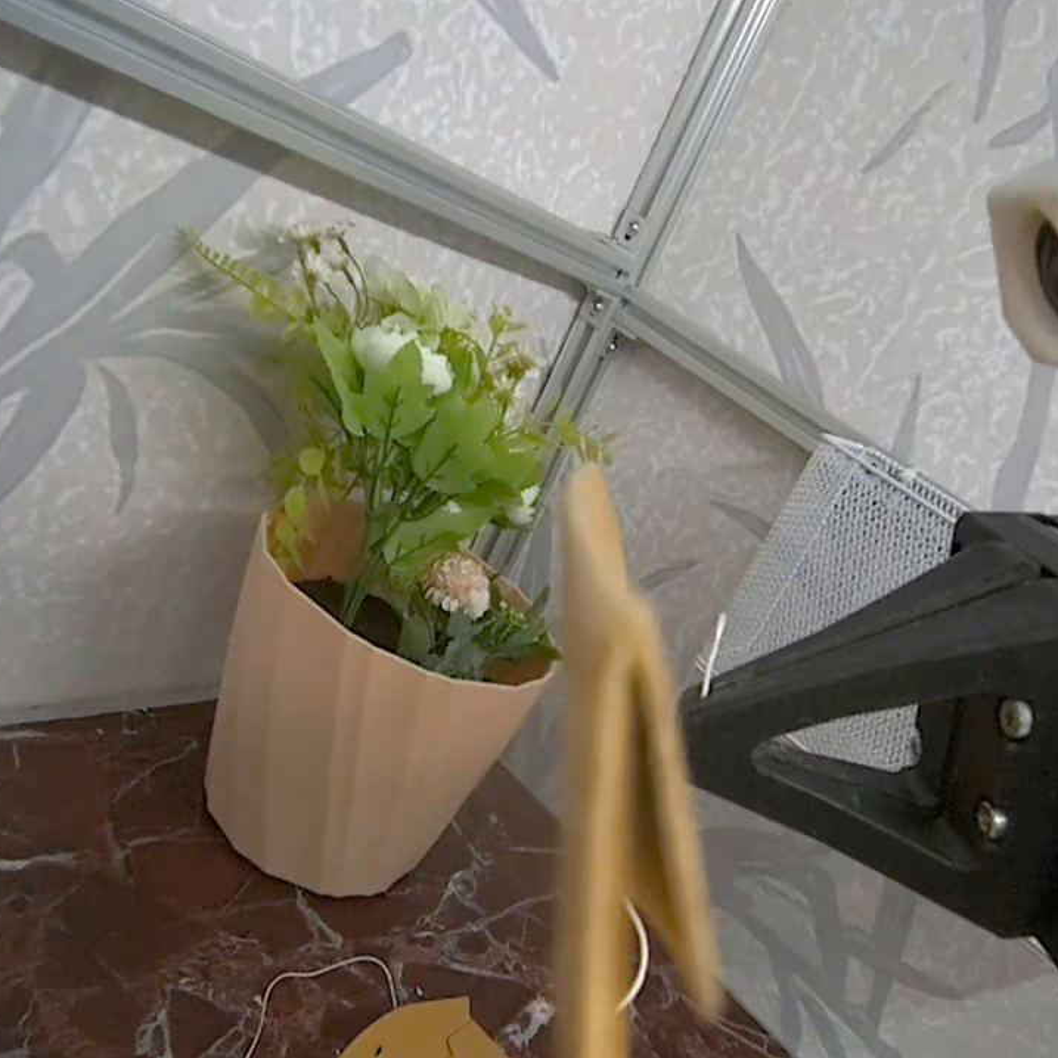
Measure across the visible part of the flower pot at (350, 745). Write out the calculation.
Real size: about 16.2 cm
Opposite edges: (223, 673), (462, 802)
Size in pixels = sqrt((462 - 223)^2 + (802 - 673)^2) = 272 px
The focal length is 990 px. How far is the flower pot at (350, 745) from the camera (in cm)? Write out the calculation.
Depth = focal length * real size / size in pixels = 990 * 16.2 / 272 = 59.0 cm
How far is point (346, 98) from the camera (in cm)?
60.1
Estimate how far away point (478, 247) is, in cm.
73.8
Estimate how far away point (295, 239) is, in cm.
59.0
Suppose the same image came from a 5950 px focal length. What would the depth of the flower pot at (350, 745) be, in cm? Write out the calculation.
Depth = focal length * real size / size in pixels = 5950 * 16.2 / 272 = 354.4 cm
